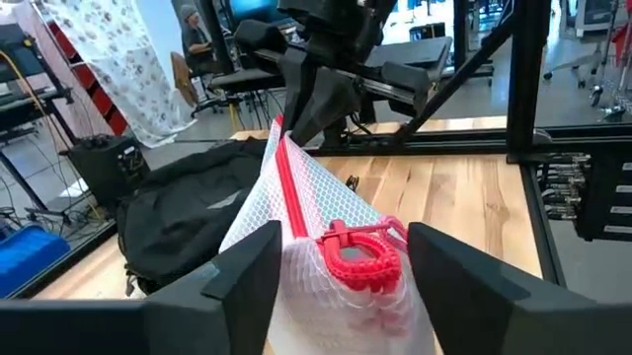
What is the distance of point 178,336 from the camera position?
0.139ft

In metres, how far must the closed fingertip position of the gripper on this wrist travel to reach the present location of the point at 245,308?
0.05

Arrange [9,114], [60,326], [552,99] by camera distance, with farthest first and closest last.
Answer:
[552,99] > [9,114] > [60,326]

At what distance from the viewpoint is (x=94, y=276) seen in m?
0.53

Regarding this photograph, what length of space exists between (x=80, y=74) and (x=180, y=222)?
376.8 centimetres

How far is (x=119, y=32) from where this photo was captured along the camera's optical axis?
11.258 ft

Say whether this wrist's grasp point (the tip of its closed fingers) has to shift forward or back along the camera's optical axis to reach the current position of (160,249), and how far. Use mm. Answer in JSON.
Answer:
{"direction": "forward", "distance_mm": 286}

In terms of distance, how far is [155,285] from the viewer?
0.41 meters

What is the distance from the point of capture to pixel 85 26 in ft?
10.40

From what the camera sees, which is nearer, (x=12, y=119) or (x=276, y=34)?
(x=276, y=34)

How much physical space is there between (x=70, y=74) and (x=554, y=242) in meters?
3.97

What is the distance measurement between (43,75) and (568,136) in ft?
10.50

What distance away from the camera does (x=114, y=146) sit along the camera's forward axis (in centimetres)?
226.1

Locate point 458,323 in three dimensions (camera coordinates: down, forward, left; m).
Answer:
(0.034, 0.076, -0.034)

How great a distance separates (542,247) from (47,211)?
3276 millimetres

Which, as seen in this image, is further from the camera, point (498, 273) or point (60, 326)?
point (498, 273)

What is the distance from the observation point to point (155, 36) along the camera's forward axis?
3.71m

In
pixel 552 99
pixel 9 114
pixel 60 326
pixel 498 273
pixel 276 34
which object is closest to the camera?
pixel 60 326

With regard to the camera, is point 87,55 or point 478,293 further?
point 87,55

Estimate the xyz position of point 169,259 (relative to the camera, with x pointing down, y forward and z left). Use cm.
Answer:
(9.4, 37.8, 17.7)

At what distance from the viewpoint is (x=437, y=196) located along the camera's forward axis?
0.53 metres

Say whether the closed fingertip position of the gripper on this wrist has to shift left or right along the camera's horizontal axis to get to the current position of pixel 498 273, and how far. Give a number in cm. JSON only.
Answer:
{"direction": "right", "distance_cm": 2.8}

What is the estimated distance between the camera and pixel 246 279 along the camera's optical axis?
0.227 ft

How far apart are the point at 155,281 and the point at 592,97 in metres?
3.38

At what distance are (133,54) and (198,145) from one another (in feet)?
4.25

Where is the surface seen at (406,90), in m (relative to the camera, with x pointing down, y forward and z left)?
(-0.071, 0.250, -0.069)

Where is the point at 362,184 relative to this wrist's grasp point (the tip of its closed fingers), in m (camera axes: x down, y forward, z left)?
(-0.011, 0.501, -0.075)
